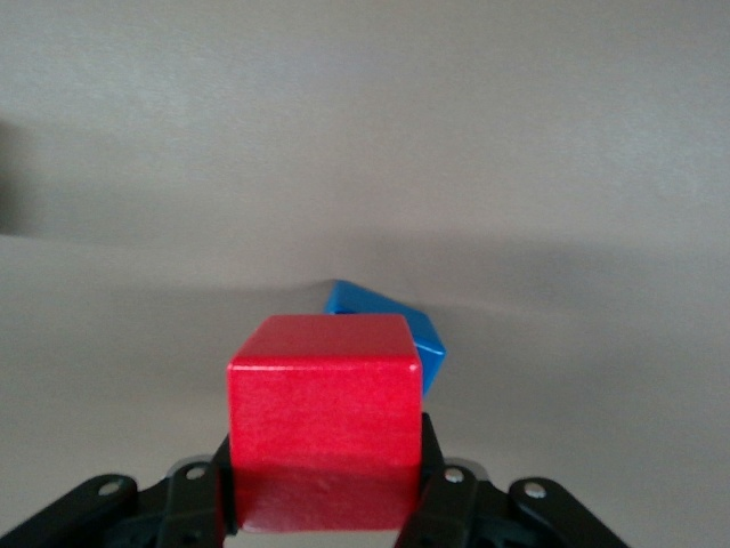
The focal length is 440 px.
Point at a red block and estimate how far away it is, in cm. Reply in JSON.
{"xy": [325, 387], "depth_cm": 11.4}
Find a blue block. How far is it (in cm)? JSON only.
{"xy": [348, 297], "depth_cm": 20.1}
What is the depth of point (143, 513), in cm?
10.7
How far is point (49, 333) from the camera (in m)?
0.219
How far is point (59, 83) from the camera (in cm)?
19.4
